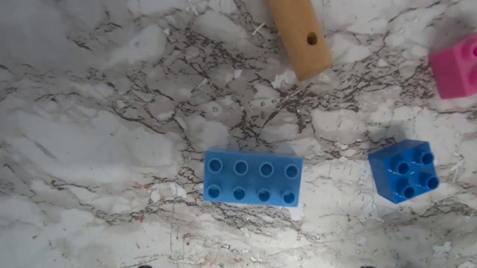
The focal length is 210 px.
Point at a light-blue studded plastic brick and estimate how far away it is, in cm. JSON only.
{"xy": [247, 178], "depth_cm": 13.9}
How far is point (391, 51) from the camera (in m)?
0.147
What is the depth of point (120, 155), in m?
0.153
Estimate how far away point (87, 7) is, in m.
0.138
